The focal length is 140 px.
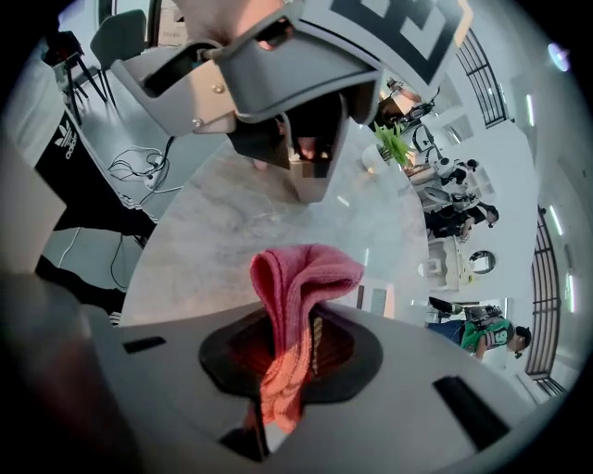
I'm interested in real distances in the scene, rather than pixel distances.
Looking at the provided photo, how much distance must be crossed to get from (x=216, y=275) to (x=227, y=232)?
0.123ft

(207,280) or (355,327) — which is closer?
(355,327)

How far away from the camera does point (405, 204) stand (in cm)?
35.8

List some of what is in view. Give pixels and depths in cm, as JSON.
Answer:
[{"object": "pink knitted cloth", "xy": [301, 278], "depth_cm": 8.5}]

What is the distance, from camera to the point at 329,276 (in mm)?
88

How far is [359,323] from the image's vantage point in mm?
65

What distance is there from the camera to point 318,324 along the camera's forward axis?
77mm

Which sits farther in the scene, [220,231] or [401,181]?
[401,181]

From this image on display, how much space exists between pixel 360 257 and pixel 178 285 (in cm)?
21.9

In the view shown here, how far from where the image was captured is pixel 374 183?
27.1 cm

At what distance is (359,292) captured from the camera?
0.472 feet

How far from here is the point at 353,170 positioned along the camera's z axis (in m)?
0.238

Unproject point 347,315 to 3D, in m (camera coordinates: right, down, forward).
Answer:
(0.031, 0.050, 0.074)

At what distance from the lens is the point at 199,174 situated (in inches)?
4.44

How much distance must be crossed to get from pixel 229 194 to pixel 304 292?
0.108 meters

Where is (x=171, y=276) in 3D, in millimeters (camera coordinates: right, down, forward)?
(-98, 35, 86)

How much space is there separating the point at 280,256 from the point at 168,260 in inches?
3.60

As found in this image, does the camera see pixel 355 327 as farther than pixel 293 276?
No
